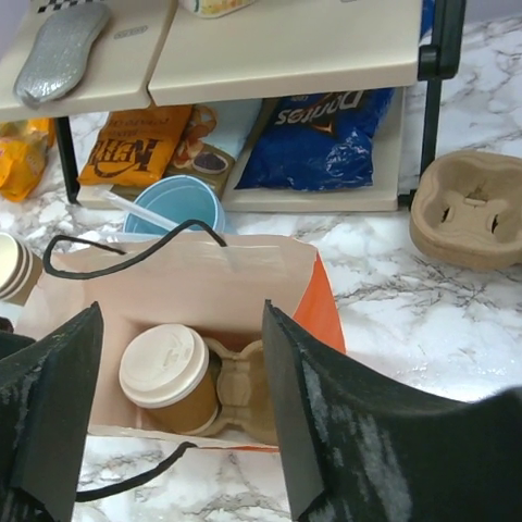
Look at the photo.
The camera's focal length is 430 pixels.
(1) What is the current distance between the fingertips and the tan pulp cup carrier at (476, 209)? I need it in mm. Tell me briefly.
Solution: Close to 419mm.
(2) Still short of the white lid at (165, 359) after the jaws advance 80mm straight ahead?
Solution: Yes.
(3) how much do we shift the wrist sideways to center the fingers on the blue cup at (179, 198)
I need it in mm. Tell me briefly.
Solution: Close to 13mm to the left.
(4) How far must you still advance to be level with the blue cup at (179, 198)? I need it in mm. Tell me briefly.
Solution: 282mm or so.
(5) Left/right offset of the white lid at (165, 359) with respect to the end effector? I need it in mm. Tell me briefly.
Solution: Roughly 24mm to the left.
